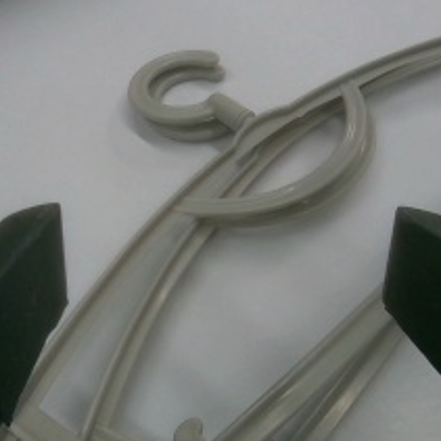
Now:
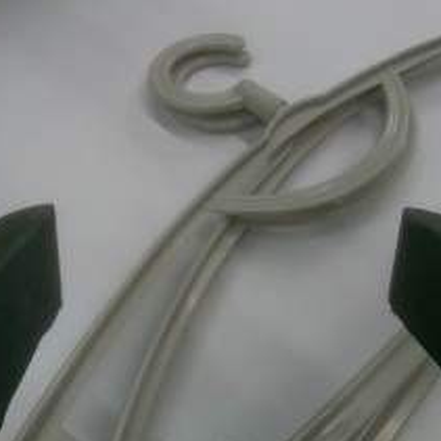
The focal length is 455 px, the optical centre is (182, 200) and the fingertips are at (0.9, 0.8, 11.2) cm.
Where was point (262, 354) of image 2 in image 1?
[226, 342]
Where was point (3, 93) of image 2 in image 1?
out of view
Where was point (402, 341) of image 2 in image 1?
[350, 325]
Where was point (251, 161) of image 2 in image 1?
[220, 168]
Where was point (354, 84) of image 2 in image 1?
[317, 96]
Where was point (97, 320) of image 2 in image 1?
[73, 312]
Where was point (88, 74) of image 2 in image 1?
[73, 89]
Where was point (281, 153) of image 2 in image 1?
[249, 160]
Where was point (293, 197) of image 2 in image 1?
[260, 199]
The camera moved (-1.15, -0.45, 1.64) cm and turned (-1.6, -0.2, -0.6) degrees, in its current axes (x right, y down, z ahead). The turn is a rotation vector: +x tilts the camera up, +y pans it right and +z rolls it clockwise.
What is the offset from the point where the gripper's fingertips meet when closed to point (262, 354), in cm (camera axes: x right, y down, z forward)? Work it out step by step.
In image 1: (226, 342)
Lens distortion: small
With the camera's turn undone = (226, 342) rotated by (1.6, 0.2, 0.6) degrees = (226, 329)
Parallax in x = 226 - 262 = -36 px
Pixels from centre = 226 - 182 = 44 px
Depth = (focal length * move right - pixels from centre * move ahead) / parallax = (455 * (-1.15) - 44 * 1.64) / (-36) = (-523.25 - 72.16) / (-36) = -595.41 / (-36) = 16.5 cm
Right of the camera = (x - centre x) * depth / focal length = (262 - 182) * 16.5 / 455 = 2.9 cm
Down from the camera = (y - centre y) * depth / focal length = (354 - 200) * 16.5 / 455 = 5.6 cm
Offset = (right, down, depth) - fingertips = (2.9, 5.6, 16.5) - (0.9, 0.8, 11.2) = (2.0, 4.8, 5.3) cm
Between the fingers? no
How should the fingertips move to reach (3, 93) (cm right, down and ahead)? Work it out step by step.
In image 1: out of view, so can't triangulate
Depth by eye ~ 25.3 cm
Right of the camera = (x - centre x) * depth / focal length = (3 - 182) * 25.3 / 455 = -10.0 cm
Down from the camera = (y - centre y) * depth / focal length = (93 - 200) * 25.3 / 455 = -5.9 cm
Offset = (right, down, depth) - fingertips = (-10.0, -5.9, 25.3) - (0.9, 0.8, 11.2) = (-10.9, -6.7, 14.1) cm
Between the fingers? no
